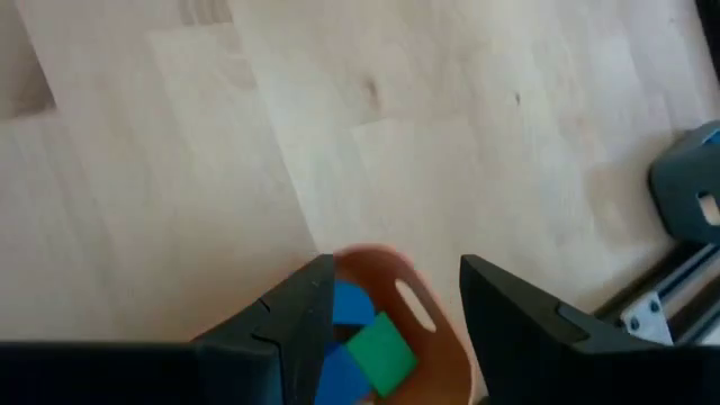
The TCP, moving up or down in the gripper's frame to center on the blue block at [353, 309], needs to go 5.8 centimetres down.
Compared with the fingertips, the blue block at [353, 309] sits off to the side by 1.5 centimetres left.
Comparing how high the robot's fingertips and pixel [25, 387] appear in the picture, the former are higher.
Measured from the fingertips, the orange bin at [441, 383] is 11.5 centimetres away.
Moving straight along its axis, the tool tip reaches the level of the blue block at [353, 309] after 5.7 centimetres.
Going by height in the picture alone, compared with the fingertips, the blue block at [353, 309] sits lower.
